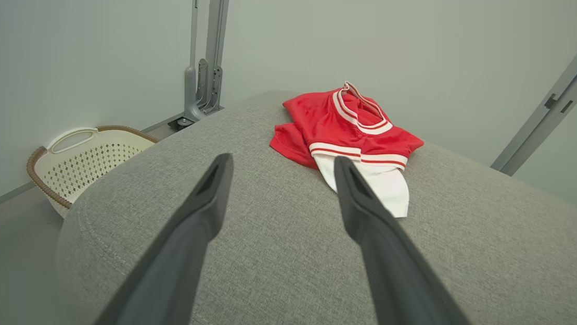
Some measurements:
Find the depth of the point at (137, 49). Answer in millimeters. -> It's about 563 millimeters away.
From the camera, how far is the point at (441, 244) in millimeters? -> Looks like 254 millimeters.
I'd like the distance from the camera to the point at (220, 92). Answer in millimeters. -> 787 millimeters from the camera.
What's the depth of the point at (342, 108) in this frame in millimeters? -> It's 357 millimeters away.
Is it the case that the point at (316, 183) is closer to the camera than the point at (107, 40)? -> yes
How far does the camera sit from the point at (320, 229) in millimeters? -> 237 millimeters or so.
